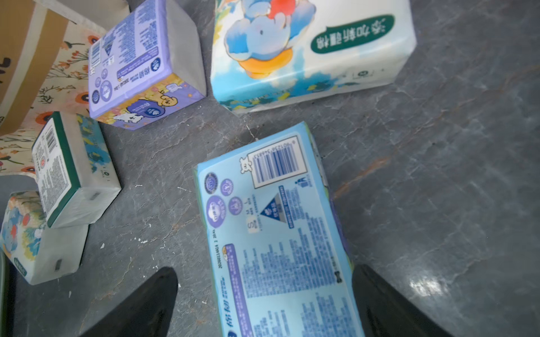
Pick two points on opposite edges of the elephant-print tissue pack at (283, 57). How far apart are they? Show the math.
Physical span: about 13.9 cm
Endpoints: (212, 57), (408, 57)
Span in pixels = 408 - 212 = 196 px
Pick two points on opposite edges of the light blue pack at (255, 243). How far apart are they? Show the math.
Physical span: about 9.4 cm
Endpoints: (210, 252), (339, 228)
Span in pixels = sqrt((339 - 210)^2 + (252 - 228)^2) = 131 px
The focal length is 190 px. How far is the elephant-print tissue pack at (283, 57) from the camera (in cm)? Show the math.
Distance from the camera = focal length * physical span / span in pixels = 190 * 13.9 / 196 = 13.5 cm
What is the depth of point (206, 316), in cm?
20.7
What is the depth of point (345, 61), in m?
0.120
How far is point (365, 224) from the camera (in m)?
0.154
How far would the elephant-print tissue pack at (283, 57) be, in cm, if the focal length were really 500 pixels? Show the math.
Distance from the camera = focal length * physical span / span in pixels = 500 * 13.9 / 196 = 35.5 cm
